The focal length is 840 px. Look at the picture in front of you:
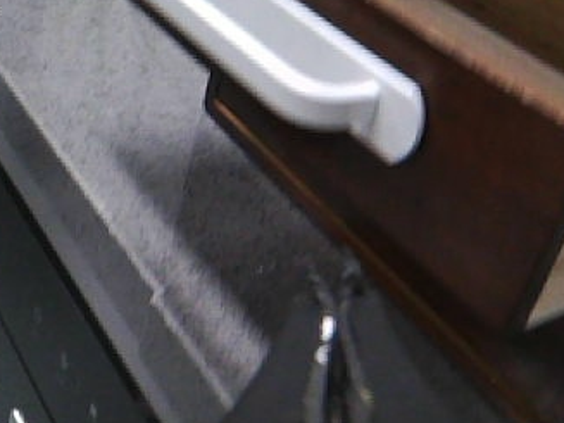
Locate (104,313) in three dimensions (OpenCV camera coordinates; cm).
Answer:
(-9.8, 5.6, 48.9)

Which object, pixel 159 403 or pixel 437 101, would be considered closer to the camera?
pixel 437 101

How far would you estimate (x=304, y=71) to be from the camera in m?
0.315

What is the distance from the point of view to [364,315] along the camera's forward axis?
0.106 meters

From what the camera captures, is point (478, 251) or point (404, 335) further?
point (404, 335)

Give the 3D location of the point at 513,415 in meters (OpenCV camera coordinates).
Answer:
(0.107, 0.094, 0.398)

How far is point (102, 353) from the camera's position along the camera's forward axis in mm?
503

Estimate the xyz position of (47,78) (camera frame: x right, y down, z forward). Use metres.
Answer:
(-0.160, -0.091, 0.586)

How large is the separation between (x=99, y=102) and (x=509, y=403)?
0.332 meters

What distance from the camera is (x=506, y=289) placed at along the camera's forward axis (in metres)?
0.267

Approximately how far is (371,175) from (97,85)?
336mm

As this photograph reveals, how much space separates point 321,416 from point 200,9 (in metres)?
0.255

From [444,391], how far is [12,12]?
445mm

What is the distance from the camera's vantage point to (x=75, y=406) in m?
0.568

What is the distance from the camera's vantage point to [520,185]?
0.253 m

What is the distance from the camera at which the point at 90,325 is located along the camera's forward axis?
1.685 ft

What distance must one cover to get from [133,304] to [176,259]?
0.031 metres

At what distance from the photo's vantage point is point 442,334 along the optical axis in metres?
0.429

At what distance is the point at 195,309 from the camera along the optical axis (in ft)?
1.402

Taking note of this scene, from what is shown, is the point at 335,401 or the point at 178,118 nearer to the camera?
the point at 335,401

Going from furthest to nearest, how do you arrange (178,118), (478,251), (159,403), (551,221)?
(178,118) → (159,403) → (478,251) → (551,221)

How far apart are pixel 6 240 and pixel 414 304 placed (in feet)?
1.115

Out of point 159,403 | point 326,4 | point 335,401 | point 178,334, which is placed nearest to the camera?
point 335,401
